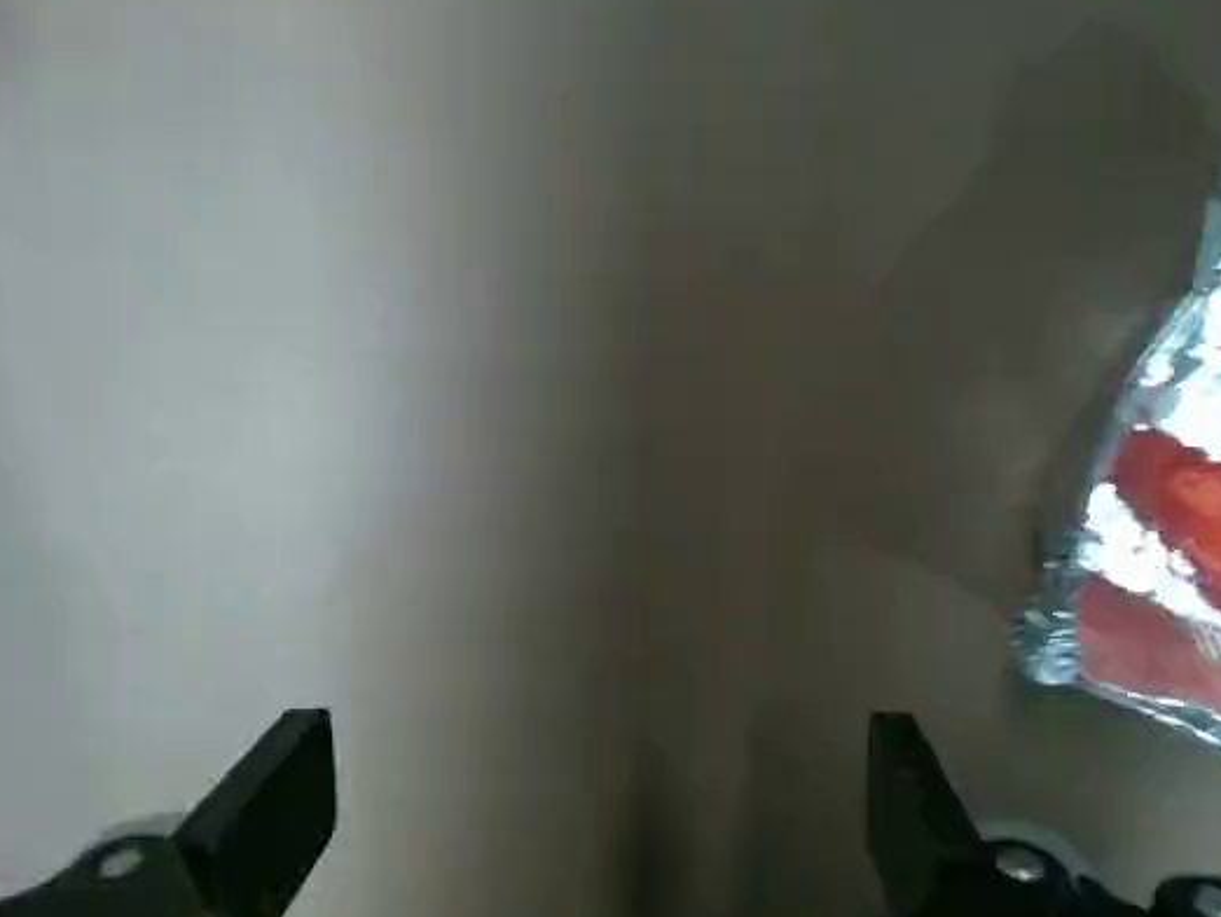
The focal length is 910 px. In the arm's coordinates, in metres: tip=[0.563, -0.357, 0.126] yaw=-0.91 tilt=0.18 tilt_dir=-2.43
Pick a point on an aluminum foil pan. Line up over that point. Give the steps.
Aluminum foil pan: at (1219, 593)
Going straight down, the gripper lands at: (630, 471)
Error right in the image ≈ 0.183 m
Error up in the image ≈ -0.038 m
Image right, in the arm's axes = (cos(yaw), sin(yaw)) = (cos(-0.91), sin(-0.91)) = (0.614, -0.790)
Image up, in the arm's axes = (-sin(yaw), cos(yaw)) = (0.790, 0.614)
Move = error right × image right + error up × image up = 0.183 × (0.614, -0.790) + (-0.038) × (0.790, 0.614) = (0.082, -0.168) m
Goal = tip + move = (0.563, -0.357) + (0.082, -0.168) = (0.645, -0.525) m
Length of the move = √(0.082² + (-0.168)²) = 0.187 m
Lined up before the move (within 0.02 m)? 0.187 ≥ 0.02, so no
